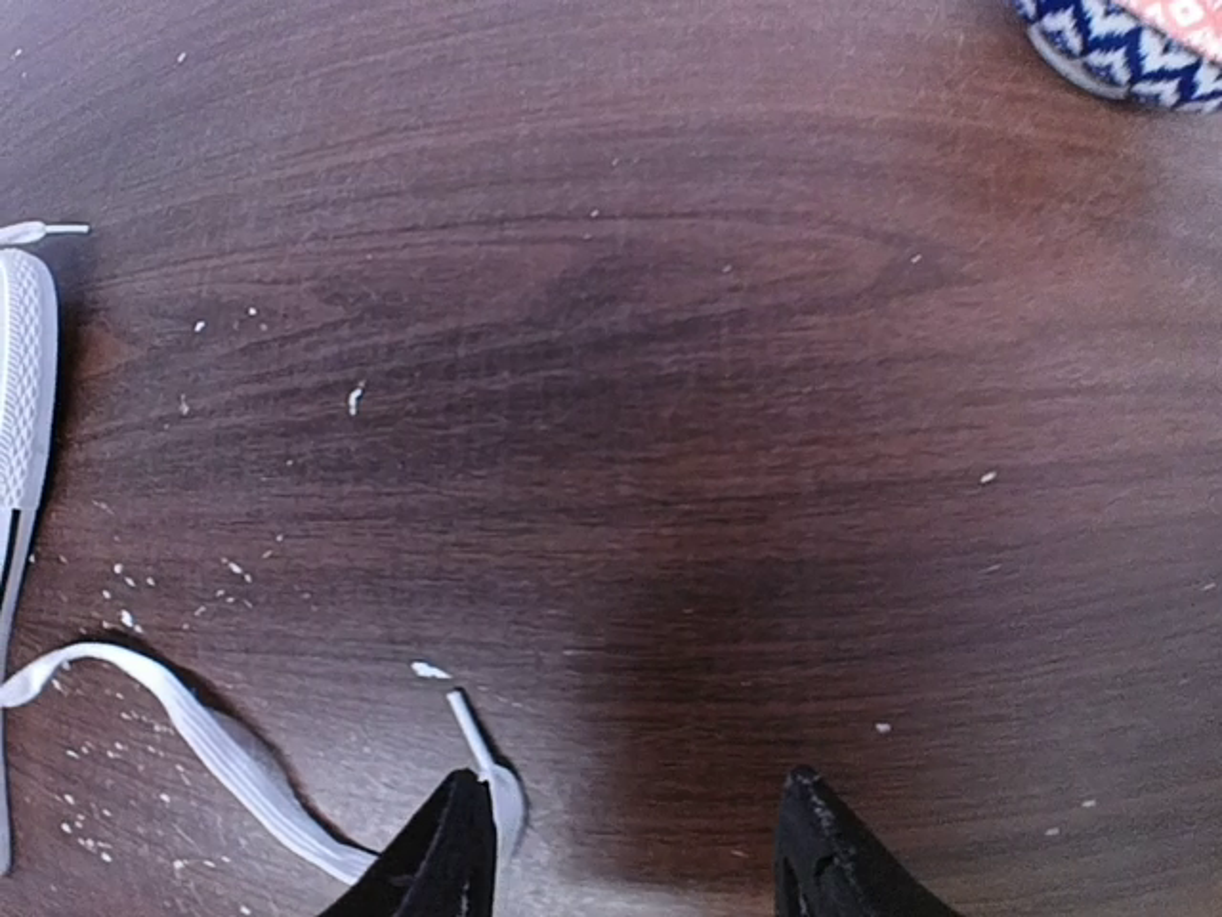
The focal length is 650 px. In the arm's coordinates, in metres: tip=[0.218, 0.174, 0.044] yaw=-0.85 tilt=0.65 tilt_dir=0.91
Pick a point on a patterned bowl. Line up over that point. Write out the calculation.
Patterned bowl: pixel (1114, 56)
Where the gripper would land: (655, 748)
Error right in the image ≈ 0.127 m
Error up in the image ≈ 0.154 m
Image right, in the arm's axes = (cos(yaw), sin(yaw)) = (cos(-0.85), sin(-0.85)) = (0.660, -0.751)
Image up, in the arm's axes = (-sin(yaw), cos(yaw)) = (0.751, 0.660)
Move = error right × image right + error up × image up = 0.127 × (0.660, -0.751) + 0.154 × (0.751, 0.660) = (0.199, 0.006) m
Goal = tip + move = (0.218, 0.174) + (0.199, 0.006) = (0.417, 0.180) m
Length of the move = √(0.199² + 0.006²) = 0.199 m
Lined up before moving (within 0.02 m)? 0.199 ≥ 0.02, so no
